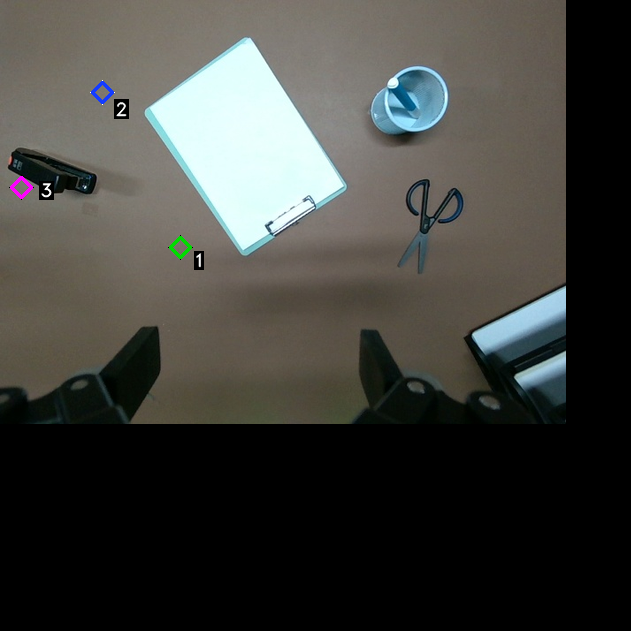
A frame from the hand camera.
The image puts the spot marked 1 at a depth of 62 centimetres.
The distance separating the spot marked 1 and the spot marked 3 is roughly 31 centimetres.
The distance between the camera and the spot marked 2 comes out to 59 centimetres.
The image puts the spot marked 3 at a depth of 62 centimetres.
